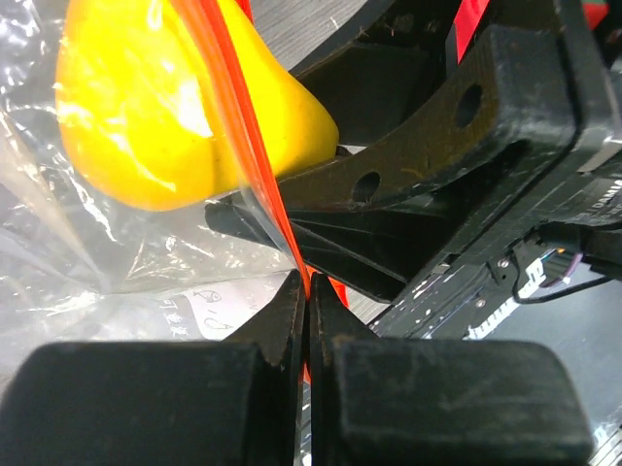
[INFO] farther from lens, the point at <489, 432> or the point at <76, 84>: The point at <76, 84>.
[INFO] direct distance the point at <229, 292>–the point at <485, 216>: 29 centimetres.
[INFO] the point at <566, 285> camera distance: 52 centimetres.
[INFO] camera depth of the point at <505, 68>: 6 centimetres.
